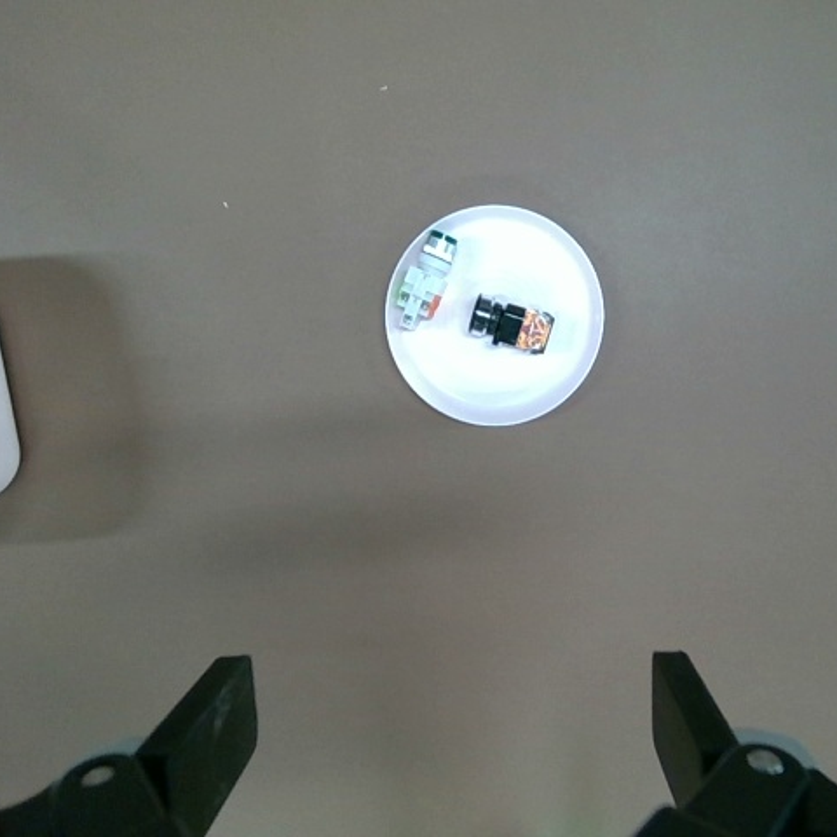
### How far back from the lens is the switch @ [511, 328]? Tell me briefly.
The depth of the switch @ [511, 328] is 55.8 centimetres.

### How far back from the lens is the plate @ [459, 389]? Tell me briefly.
The depth of the plate @ [459, 389] is 59.1 centimetres.

### What does the plate @ [459, 389] measure across? Tell me briefly.
From the image, the width of the plate @ [459, 389] is estimated at 18.6 centimetres.

